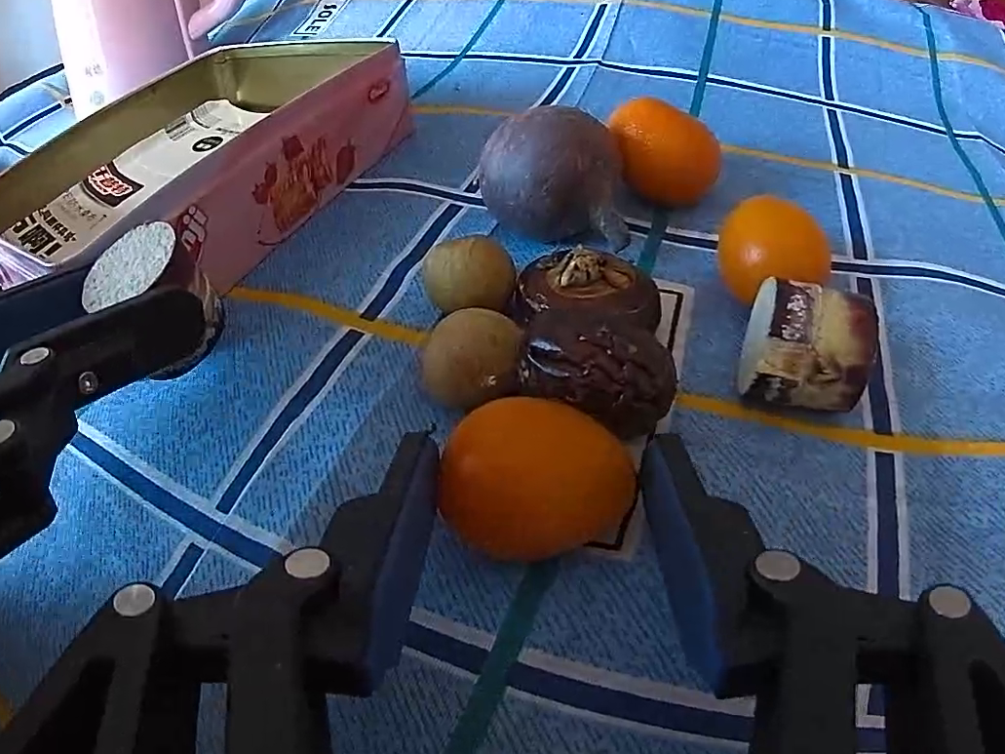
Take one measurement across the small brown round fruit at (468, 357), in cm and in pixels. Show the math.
Physical span ≈ 2.5 cm
Endpoints: (459, 409), (478, 308)
Apparent span = sqrt((478 - 459)^2 + (409 - 308)^2) = 103 px
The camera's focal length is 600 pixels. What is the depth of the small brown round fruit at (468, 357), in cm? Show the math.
Depth = focal length * physical span / apparent span = 600 * 2.5 / 103 = 14.6 cm
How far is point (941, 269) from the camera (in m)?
0.19
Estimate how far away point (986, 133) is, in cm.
28.1
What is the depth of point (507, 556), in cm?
11.1
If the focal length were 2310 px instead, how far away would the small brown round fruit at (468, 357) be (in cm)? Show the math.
Depth = focal length * physical span / apparent span = 2310 * 2.5 / 103 = 56.1 cm
